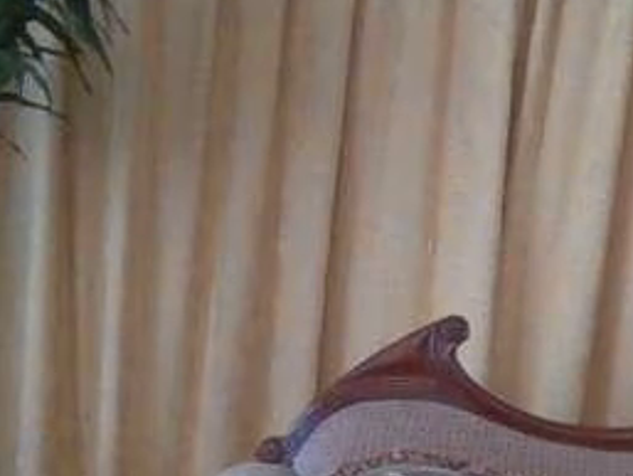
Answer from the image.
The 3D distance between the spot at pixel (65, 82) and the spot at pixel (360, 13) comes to 0.73 meters.
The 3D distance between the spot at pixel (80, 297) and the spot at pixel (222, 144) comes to 0.51 meters.
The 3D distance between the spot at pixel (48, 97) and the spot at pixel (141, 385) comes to 0.71 meters.
